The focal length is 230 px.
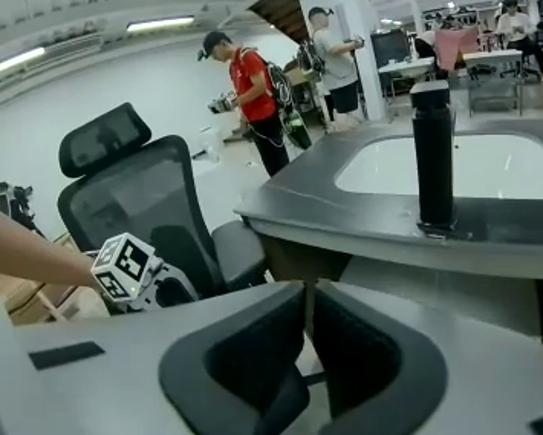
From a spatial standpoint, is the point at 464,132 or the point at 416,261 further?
the point at 464,132

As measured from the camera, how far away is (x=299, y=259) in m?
0.687

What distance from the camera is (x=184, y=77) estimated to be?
169.16 inches

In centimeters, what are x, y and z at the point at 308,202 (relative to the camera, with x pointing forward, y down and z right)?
(43.4, -2.6, 6.8)

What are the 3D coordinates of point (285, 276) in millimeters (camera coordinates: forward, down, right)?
(655, 164, 36)

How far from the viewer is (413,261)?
297 mm

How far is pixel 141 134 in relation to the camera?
751 mm

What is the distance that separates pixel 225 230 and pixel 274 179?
171 mm

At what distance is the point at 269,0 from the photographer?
133.14 inches

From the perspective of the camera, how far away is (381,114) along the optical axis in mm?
3009

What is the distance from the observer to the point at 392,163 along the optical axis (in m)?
0.492

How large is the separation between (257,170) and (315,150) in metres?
2.441

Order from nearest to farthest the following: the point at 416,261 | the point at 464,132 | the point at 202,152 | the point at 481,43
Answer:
1. the point at 416,261
2. the point at 464,132
3. the point at 481,43
4. the point at 202,152

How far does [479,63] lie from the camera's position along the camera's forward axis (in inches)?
66.72

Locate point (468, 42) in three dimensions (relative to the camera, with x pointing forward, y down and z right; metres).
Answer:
(1.822, -2.251, 2.580)

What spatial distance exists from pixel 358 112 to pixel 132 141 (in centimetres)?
334.0

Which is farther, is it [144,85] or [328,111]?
[144,85]

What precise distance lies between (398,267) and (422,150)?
759 mm

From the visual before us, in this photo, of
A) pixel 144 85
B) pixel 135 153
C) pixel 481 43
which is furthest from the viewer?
pixel 144 85

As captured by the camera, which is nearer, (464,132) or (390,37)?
(464,132)

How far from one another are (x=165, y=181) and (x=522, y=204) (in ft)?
3.029

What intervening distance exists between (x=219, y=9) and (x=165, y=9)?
119.5cm

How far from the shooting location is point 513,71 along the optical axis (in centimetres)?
162.1
